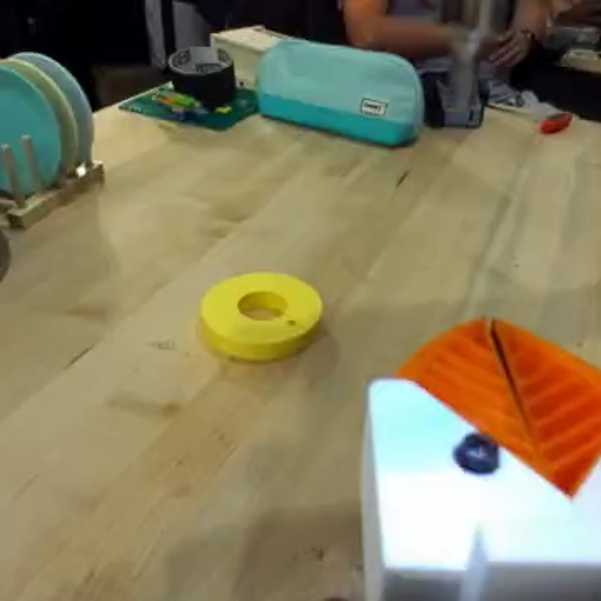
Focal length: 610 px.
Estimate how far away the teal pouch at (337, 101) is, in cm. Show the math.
Actual size ≈ 10.3 cm
Edge pixels: (331, 131), (350, 48)
Size in the image = √((350 − 331)² + (131 − 48)²) = 85 px
Distance = focal length × actual size ÷ size in the image = 610 × 10.3 ÷ 85 = 73.9 cm
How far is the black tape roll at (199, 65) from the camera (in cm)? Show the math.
Actual size ≈ 8.0 cm
Edge pixels: (172, 77), (234, 77)
Size in the image = 234 − 172 = 62 px
Distance = focal length × actual size ÷ size in the image = 610 × 8.0 ÷ 62 = 78.7 cm
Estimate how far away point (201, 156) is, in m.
0.71
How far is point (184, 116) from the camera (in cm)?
80.3
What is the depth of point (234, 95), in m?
0.84
